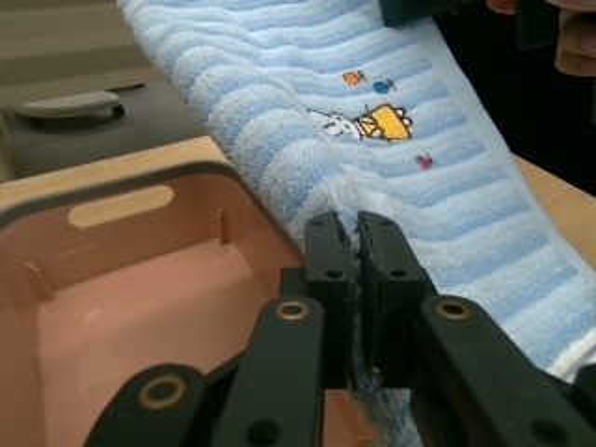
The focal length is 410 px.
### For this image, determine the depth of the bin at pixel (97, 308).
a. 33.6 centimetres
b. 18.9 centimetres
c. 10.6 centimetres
a

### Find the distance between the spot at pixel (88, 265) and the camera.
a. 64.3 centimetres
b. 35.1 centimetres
b

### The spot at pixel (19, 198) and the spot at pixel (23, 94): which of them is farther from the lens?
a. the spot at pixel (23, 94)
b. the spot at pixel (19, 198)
a

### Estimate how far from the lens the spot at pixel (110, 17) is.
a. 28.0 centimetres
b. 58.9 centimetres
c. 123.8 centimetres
c

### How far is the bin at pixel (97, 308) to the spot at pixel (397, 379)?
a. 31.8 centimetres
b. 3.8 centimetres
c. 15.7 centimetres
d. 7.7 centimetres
a

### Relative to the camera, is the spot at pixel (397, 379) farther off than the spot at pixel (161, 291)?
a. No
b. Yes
a

